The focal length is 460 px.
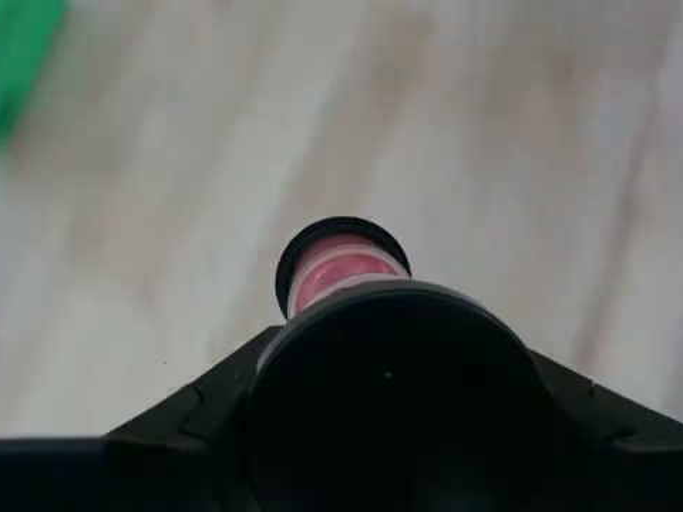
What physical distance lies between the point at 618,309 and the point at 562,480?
0.717 ft

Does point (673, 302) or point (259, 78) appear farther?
point (259, 78)

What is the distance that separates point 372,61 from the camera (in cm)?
30.0

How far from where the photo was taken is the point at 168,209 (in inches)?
11.19

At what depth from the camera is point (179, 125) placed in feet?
0.978

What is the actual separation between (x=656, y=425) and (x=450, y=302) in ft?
0.103

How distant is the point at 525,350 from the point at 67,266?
28.5 cm

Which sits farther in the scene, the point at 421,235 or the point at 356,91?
the point at 356,91

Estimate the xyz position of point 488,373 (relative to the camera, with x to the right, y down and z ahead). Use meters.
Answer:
(0.023, 0.018, 0.072)

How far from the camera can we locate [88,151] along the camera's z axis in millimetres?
298

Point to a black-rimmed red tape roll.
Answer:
(343, 266)

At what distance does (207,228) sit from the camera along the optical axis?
0.279 meters

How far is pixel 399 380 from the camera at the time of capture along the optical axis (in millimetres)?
71

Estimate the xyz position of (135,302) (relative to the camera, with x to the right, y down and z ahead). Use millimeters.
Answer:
(-123, 28, 271)

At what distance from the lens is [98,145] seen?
29.9 centimetres

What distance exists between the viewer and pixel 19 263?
0.925 ft

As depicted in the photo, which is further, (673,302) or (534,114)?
(534,114)

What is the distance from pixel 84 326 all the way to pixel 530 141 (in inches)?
11.35
